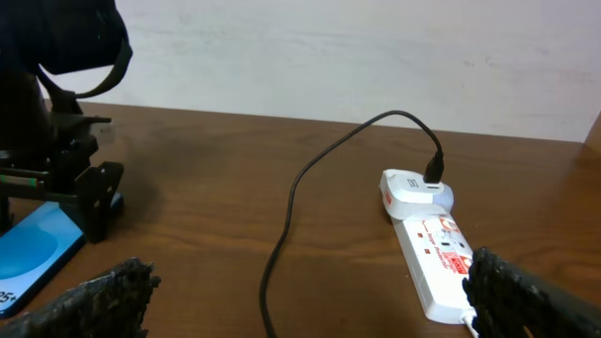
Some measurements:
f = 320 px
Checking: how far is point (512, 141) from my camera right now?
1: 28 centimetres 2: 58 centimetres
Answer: 2
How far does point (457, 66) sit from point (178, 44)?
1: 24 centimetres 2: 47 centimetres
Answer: 2
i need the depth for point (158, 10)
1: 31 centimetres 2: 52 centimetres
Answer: 2
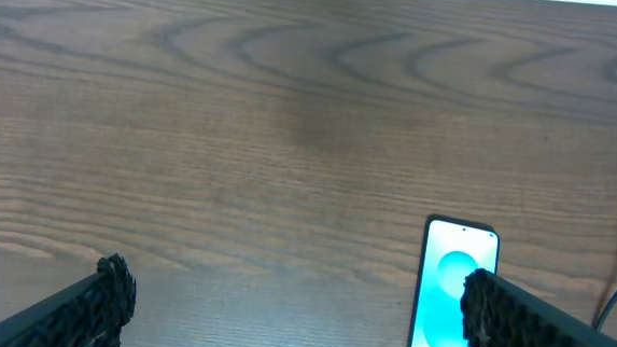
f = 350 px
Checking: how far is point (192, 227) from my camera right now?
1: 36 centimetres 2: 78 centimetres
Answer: 1
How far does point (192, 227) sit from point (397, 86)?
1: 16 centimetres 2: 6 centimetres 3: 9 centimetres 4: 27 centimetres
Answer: 4
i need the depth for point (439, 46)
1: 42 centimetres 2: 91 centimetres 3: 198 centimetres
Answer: 1
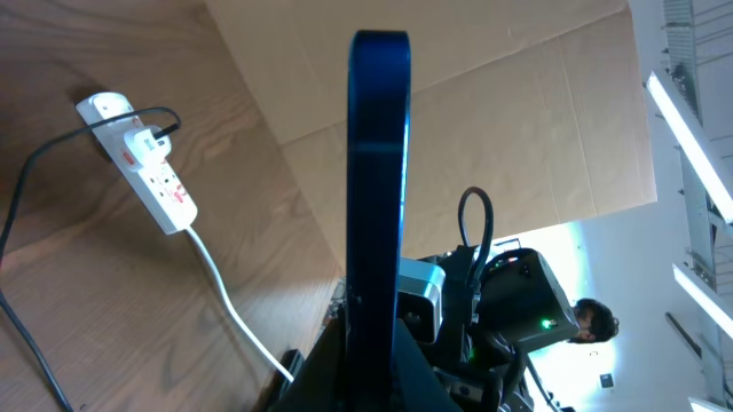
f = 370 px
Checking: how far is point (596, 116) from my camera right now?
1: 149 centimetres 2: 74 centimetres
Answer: 2
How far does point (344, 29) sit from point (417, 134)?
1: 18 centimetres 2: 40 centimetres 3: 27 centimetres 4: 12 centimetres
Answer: 3
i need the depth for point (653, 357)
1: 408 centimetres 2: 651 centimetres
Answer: 1
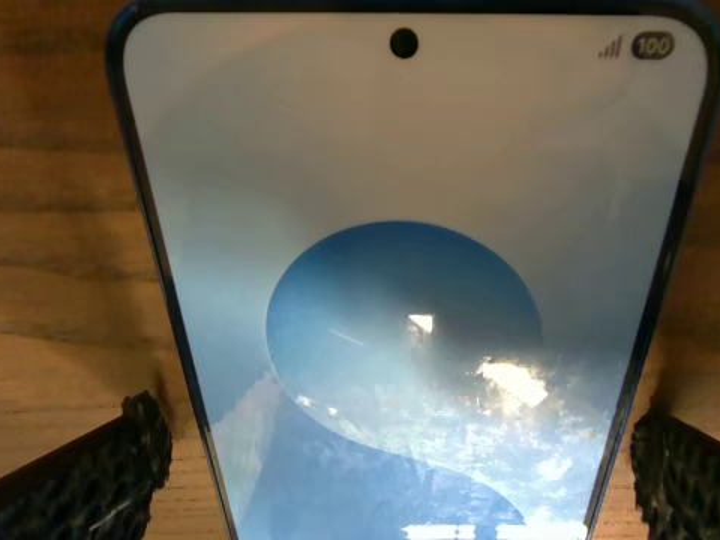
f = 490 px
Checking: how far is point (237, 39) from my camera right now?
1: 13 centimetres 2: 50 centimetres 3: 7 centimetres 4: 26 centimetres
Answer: 3
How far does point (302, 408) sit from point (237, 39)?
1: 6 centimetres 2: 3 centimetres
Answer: 1
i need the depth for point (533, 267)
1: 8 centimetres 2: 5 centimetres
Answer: 1
